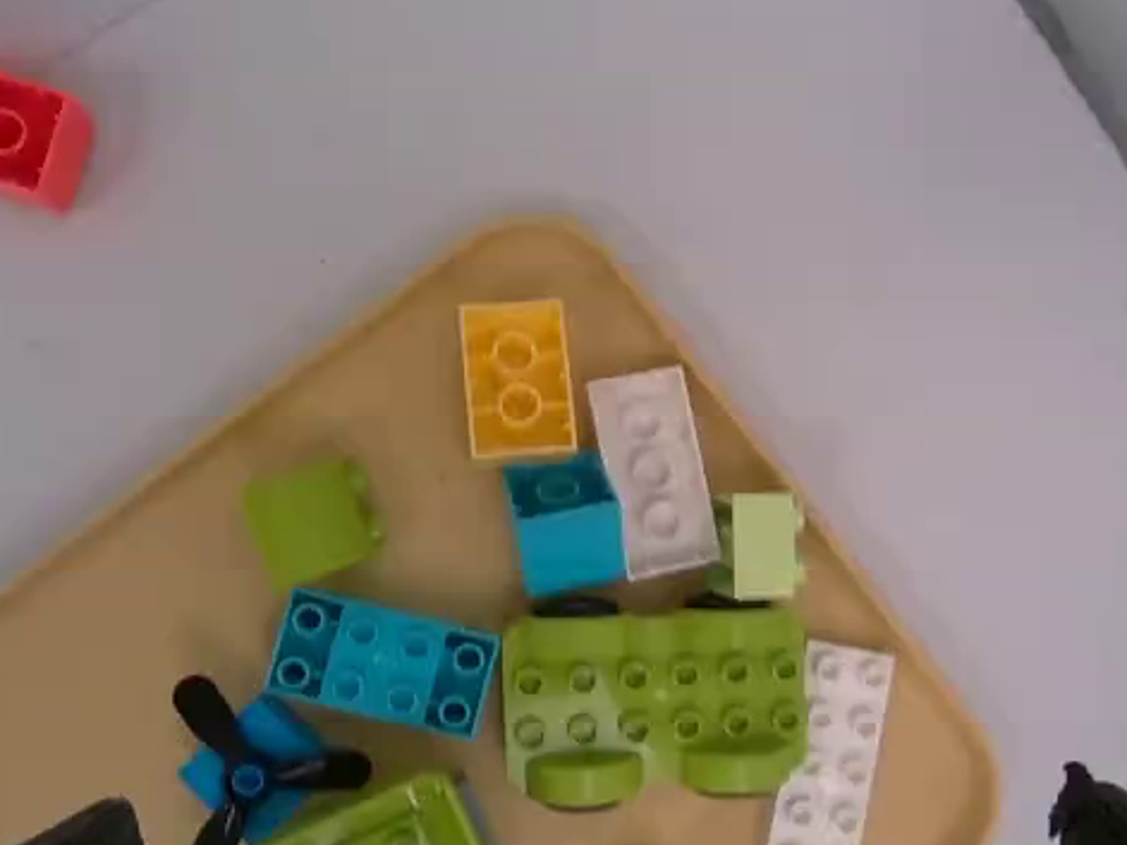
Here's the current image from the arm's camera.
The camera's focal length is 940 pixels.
What's the camera depth reading for the yellow brick at [515, 377] (centimeters)? About 29.0 cm.
Need the yellow brick at [515, 377]'s length. (in centimeters) It's about 5.1 cm long.
How wide do my fingers need to spread to hold the yellow brick at [515, 377] (centimeters)? Somewhere near 3.3 cm.
The yellow brick at [515, 377] and the red brick at [13, 135]: distance (centimeters)? I get 16.8 cm.
what is distance of the red brick at [13, 135] to the camera
(in centimeters) The red brick at [13, 135] sits about 28.0 cm away.
